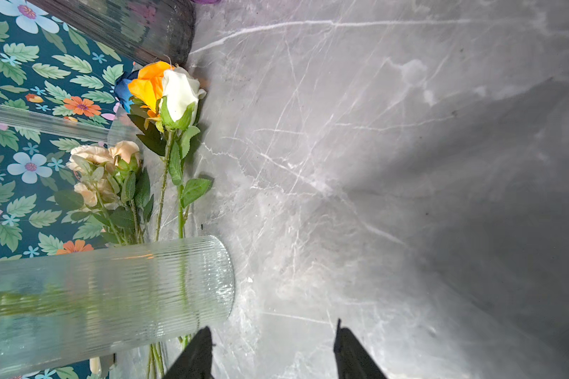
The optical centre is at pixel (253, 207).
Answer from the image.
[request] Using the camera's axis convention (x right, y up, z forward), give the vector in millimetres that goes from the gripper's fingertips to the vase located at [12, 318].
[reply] (-158, -15, 51)
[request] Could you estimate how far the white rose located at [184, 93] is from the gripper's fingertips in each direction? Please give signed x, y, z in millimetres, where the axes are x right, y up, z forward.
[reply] (-94, 164, 164)
